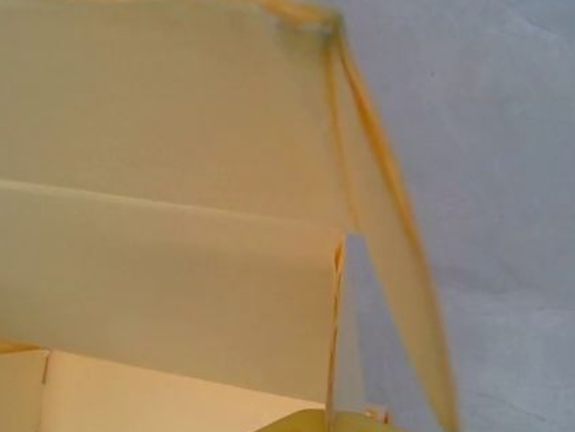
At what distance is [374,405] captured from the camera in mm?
233

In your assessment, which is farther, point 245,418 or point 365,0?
point 365,0

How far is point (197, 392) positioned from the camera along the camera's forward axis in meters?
0.23

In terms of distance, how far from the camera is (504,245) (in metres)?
0.25

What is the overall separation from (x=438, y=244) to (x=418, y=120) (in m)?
0.07

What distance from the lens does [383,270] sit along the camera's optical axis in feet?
0.83

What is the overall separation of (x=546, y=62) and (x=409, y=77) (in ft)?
0.24

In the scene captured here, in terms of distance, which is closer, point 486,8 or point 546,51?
point 546,51

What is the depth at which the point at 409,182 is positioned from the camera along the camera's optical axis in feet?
0.91

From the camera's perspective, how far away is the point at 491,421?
0.22 m

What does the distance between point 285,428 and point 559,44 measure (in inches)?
11.33

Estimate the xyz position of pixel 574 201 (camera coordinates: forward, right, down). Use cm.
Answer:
(25.2, 13.8, -0.7)

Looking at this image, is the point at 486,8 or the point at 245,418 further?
the point at 486,8

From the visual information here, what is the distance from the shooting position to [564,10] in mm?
300

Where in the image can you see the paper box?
(121, 264)

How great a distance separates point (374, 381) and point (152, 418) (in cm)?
9.9

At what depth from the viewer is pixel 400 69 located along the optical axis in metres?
0.31

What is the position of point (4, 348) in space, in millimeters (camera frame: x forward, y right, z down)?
(230, -118, 56)
